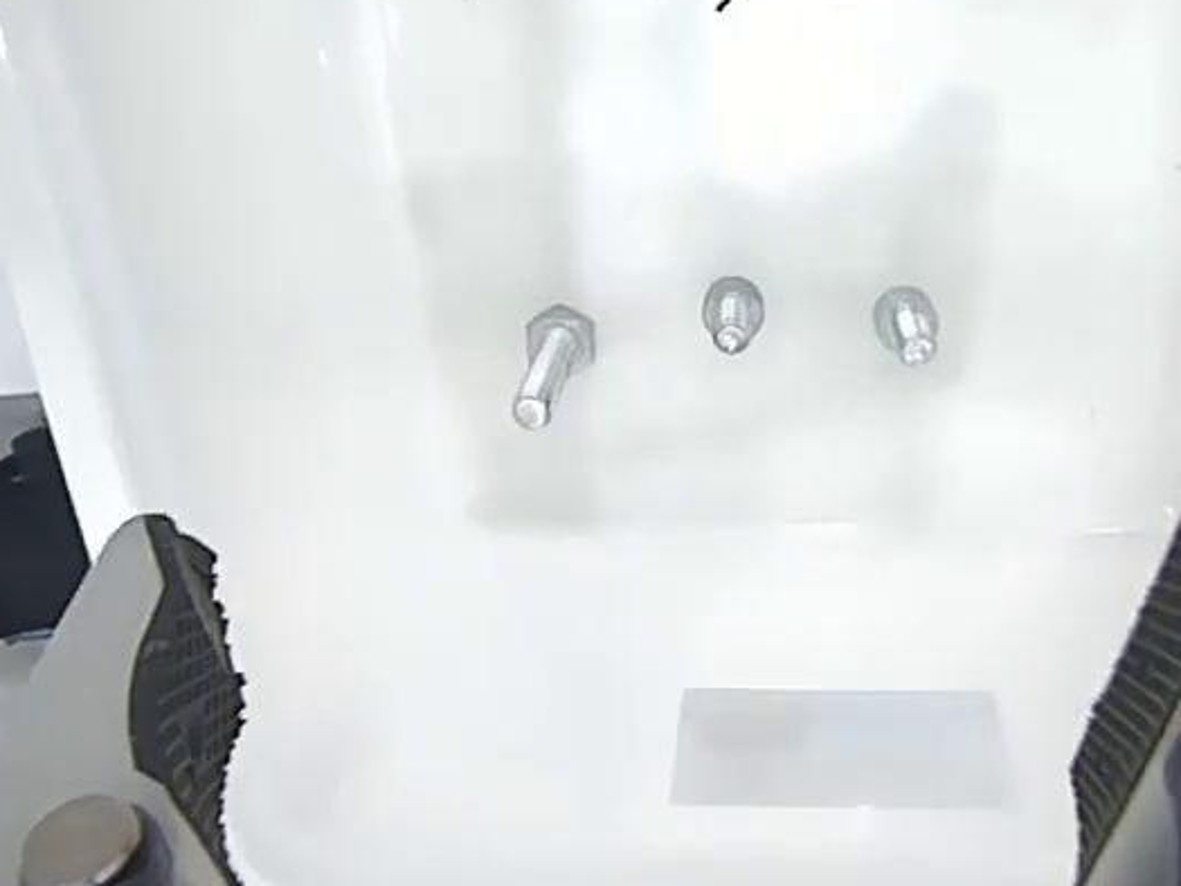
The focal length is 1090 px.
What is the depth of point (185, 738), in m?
0.102
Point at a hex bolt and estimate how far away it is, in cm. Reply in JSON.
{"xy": [561, 338], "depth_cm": 22.6}
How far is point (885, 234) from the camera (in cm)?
21.8
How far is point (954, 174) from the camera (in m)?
0.212
